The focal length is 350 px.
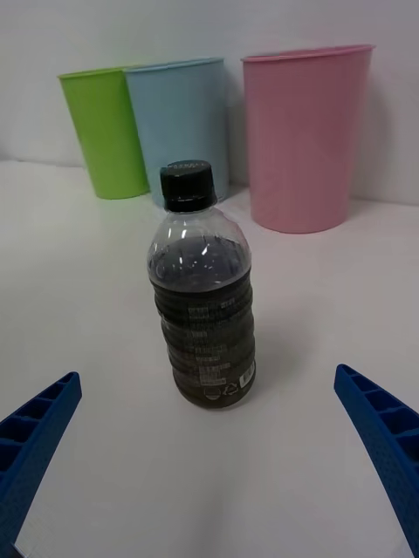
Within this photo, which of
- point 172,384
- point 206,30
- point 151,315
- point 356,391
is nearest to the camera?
point 356,391

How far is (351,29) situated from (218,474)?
56.6 cm

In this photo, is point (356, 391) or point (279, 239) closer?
point (356, 391)

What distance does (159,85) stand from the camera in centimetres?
49.2

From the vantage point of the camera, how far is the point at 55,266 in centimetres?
48.3

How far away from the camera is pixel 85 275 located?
0.457 m

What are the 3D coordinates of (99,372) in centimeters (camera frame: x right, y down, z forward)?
(-9.7, 8.4, 31.4)

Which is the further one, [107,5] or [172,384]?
[107,5]

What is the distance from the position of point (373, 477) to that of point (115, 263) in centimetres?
37.7

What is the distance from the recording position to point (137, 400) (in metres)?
0.284

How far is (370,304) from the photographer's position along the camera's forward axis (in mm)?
355

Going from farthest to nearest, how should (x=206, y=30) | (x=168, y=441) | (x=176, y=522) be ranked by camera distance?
(x=206, y=30), (x=168, y=441), (x=176, y=522)

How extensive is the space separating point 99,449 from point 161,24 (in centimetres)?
67.8

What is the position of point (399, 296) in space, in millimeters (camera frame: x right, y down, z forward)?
(205, 16, 360)

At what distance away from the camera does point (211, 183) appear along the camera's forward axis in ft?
0.639

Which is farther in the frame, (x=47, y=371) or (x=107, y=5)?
(x=107, y=5)

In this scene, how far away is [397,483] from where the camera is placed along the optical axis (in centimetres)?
9.0

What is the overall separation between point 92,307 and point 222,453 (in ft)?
0.757

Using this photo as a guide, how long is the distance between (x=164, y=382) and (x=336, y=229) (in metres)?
0.342

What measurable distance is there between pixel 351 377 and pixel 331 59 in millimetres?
381

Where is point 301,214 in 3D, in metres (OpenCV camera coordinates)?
(0.134, -0.094, 0.479)

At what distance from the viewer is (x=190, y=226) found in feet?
0.654

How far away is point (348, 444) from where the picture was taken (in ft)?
0.777
